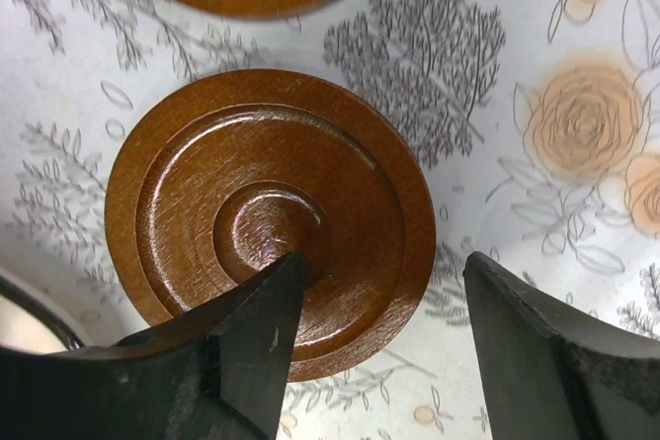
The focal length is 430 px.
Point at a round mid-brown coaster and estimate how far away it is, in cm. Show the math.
Location: (264, 170)
Edges: (118, 153), (427, 279)
Size in pixels = sqrt((427 - 118)^2 + (279 - 153)^2) = 334 px
Physical size ≈ 11.4 cm
Depth = focal length * physical size / size in pixels = 430 * 11.4 / 334 = 14.7 cm
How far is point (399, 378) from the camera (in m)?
0.169
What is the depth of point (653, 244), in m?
0.155
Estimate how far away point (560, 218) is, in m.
0.152
